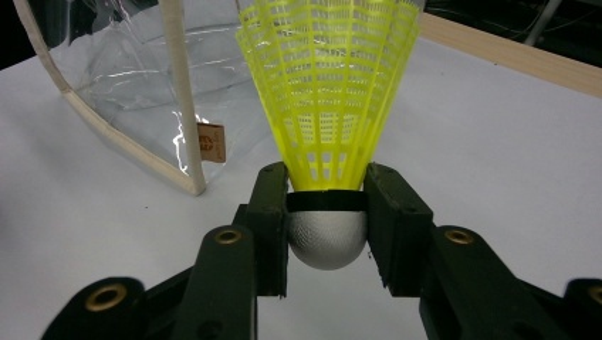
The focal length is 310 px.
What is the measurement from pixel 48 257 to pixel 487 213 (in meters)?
0.298

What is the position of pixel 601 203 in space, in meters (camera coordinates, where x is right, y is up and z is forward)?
(0.209, -0.024, 0.213)

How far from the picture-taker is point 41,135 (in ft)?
0.902

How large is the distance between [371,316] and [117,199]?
196 millimetres

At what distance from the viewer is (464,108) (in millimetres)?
277

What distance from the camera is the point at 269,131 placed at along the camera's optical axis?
26.6cm

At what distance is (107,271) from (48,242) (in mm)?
53

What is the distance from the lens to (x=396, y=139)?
0.256 meters

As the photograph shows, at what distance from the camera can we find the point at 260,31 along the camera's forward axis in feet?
0.253

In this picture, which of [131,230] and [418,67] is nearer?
[131,230]

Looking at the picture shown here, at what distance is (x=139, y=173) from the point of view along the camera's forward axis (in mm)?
245

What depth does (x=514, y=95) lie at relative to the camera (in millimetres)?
284

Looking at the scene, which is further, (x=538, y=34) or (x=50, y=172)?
(x=538, y=34)

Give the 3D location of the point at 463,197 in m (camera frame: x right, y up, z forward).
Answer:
(0.117, -0.020, 0.220)

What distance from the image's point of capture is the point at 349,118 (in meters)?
0.076

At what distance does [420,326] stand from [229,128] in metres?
0.204

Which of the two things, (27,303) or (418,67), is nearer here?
(27,303)
